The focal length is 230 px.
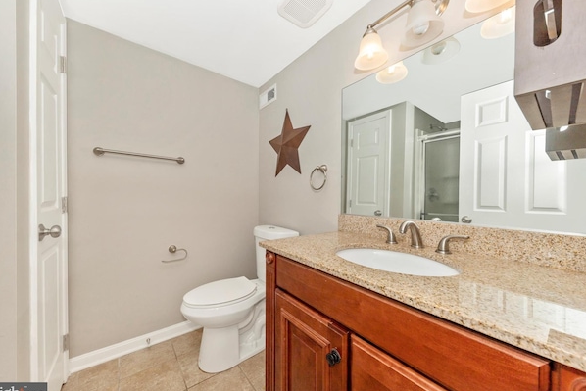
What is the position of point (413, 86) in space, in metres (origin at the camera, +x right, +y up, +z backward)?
(0.57, 0.52, -1.08)

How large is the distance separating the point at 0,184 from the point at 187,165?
1101 mm

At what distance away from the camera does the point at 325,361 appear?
0.70 metres

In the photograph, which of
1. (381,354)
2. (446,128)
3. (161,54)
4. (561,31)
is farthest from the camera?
(161,54)

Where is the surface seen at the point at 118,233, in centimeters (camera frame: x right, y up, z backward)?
(-118, -26, -153)

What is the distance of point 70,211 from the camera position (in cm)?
137

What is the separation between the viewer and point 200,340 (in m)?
1.68

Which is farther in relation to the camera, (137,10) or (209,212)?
(209,212)

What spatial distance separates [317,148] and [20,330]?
1.55m

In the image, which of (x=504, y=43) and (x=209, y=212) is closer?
(x=504, y=43)

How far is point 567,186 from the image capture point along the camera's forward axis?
0.70 m

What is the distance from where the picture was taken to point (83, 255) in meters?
1.41

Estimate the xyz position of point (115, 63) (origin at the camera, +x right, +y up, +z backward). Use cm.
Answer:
(-119, 88, -152)

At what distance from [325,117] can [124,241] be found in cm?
160

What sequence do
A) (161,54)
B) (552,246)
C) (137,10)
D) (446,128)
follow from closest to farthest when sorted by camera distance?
1. (552,246)
2. (446,128)
3. (137,10)
4. (161,54)

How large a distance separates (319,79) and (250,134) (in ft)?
2.85

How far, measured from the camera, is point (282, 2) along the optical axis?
48.9 inches

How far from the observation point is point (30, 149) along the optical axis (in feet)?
2.89

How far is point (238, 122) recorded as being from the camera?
2.06 m

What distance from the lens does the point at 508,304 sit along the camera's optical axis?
0.45 metres

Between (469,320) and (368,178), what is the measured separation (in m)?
0.91

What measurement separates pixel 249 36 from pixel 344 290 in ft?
5.47

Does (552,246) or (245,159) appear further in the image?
(245,159)
